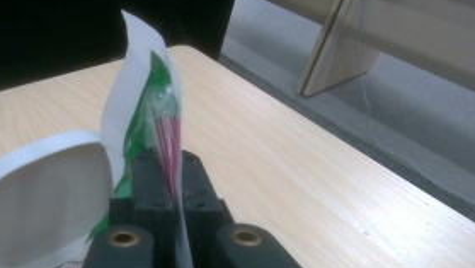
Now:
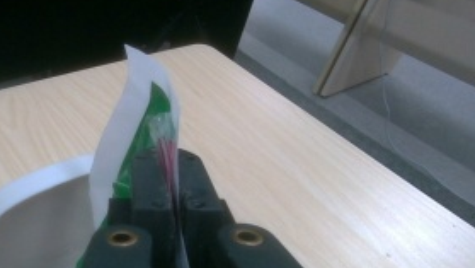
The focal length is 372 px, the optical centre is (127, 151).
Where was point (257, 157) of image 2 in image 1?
[240, 149]
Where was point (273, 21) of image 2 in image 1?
[253, 25]
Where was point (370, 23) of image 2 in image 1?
[346, 23]
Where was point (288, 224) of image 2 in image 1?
[271, 209]
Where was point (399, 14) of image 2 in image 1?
[373, 14]
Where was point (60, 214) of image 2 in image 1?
[49, 187]
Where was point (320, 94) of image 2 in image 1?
[303, 94]
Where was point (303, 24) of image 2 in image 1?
[284, 27]
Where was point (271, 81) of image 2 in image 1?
[255, 83]
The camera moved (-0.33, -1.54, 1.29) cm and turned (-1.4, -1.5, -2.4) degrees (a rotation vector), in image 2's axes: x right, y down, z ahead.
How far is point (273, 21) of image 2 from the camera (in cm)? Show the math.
Match in image 1: (253, 25)
Lens distortion: small
With the camera's turn undone = (253, 25) rotated by (1.4, 1.5, 2.4) degrees = (271, 19)
Parallax in x = 271 − 273 = -2 px, too small to triangulate
Depth by eye ≈ 231.4 cm
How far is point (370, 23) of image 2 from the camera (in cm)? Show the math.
Match in image 1: (346, 23)
Lens distortion: small
With the camera's turn undone = (346, 23) rotated by (1.4, 1.5, 2.4) degrees = (367, 20)
Parallax in x = 367 − 370 = -3 px, too small to triangulate
Depth by eye ≈ 145.5 cm
